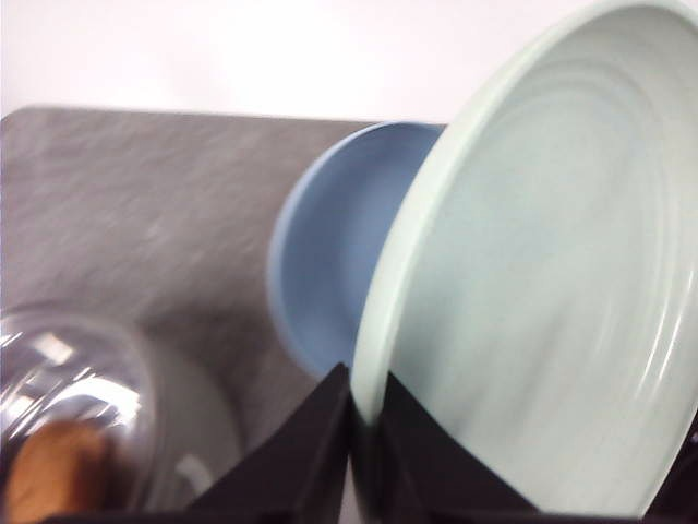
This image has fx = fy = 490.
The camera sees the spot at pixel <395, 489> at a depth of 8.4 cm.
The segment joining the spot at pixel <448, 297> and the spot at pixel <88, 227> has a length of 61.3 cm.
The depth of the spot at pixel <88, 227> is 62.7 cm.
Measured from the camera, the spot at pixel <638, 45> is 14.2 cm away.
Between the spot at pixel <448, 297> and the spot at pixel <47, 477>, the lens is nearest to the spot at pixel <448, 297>.
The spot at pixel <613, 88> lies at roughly 15.0 cm from the camera.
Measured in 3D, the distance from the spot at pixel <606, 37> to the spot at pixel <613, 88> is 2.1 cm.
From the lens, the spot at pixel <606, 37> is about 13.4 cm away.
